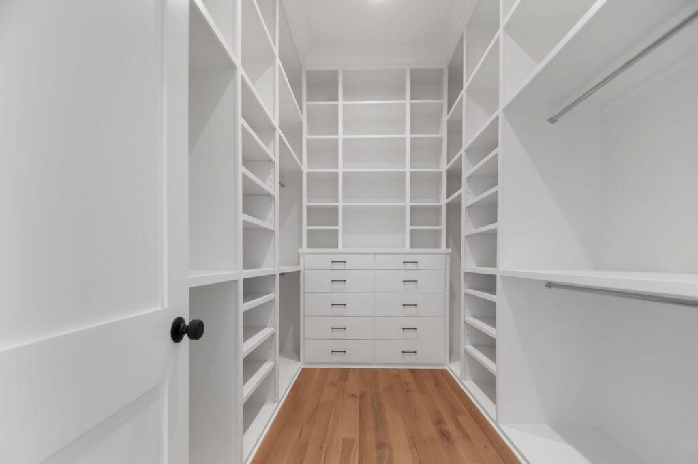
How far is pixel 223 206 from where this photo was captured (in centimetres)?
134

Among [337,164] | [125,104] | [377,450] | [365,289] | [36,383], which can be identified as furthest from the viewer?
[337,164]

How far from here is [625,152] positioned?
1.51 m

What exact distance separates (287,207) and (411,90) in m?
1.64

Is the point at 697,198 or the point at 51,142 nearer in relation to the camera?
the point at 51,142

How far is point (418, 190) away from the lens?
3.21m

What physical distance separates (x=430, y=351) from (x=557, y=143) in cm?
178

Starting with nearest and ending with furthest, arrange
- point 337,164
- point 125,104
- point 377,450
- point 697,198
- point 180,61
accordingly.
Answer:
point 125,104, point 180,61, point 697,198, point 377,450, point 337,164

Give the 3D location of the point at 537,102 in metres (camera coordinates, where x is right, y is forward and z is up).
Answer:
(0.92, 1.66, 0.63)

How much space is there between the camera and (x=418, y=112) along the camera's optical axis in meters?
3.20

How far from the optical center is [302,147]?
2.99 metres

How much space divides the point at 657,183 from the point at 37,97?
1.86 m

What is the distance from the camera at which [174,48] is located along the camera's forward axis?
728 mm

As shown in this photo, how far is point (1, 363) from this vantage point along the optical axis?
36 cm

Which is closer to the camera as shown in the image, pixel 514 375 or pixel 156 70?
pixel 156 70

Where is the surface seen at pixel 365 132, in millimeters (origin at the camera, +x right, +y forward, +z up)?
(159, 3227, 942)

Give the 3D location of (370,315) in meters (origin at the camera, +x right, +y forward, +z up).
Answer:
(0.17, 2.75, -0.68)

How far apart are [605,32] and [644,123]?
1.68ft

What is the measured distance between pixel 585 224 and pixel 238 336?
170 cm

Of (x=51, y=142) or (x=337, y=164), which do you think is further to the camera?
(x=337, y=164)

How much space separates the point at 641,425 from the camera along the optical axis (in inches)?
54.9

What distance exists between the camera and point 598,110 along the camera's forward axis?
165 centimetres

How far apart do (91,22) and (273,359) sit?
1.76 meters
